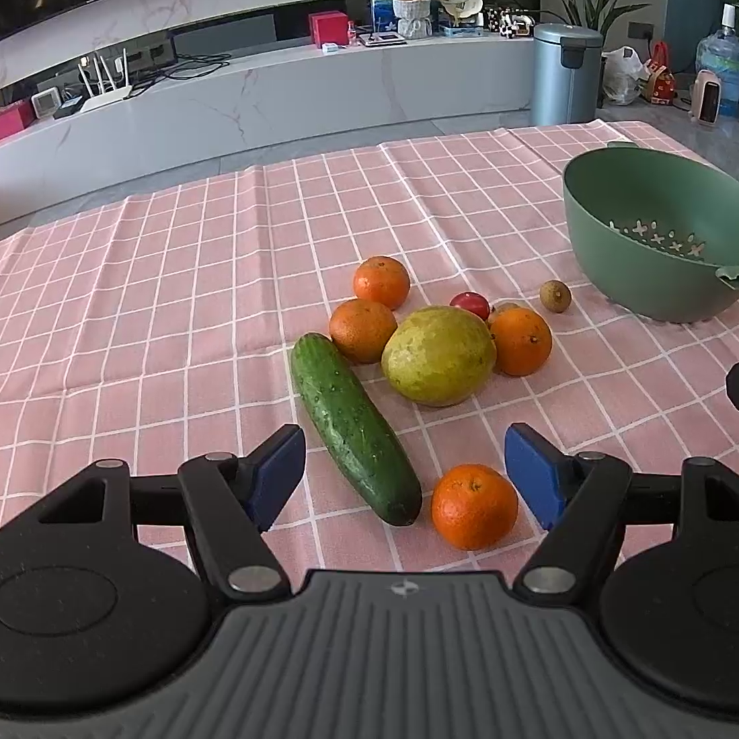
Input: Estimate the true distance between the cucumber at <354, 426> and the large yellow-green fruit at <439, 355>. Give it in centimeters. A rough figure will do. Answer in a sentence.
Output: That's roughly 6 centimetres.
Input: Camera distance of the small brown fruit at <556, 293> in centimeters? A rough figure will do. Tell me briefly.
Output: Looks like 36 centimetres.
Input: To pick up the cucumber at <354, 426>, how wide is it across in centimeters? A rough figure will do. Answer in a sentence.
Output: I'd say 4 centimetres.
